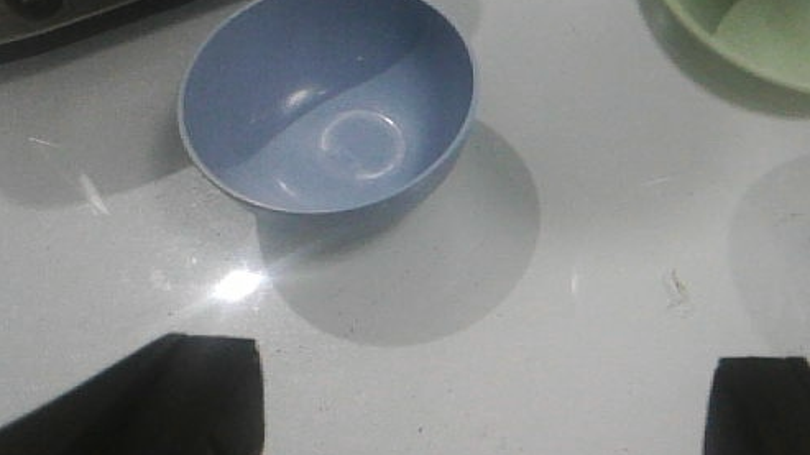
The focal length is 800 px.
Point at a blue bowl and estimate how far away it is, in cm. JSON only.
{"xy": [326, 101], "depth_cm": 42.8}
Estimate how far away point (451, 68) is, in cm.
38.8
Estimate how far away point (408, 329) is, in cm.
36.5
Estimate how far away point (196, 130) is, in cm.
36.4
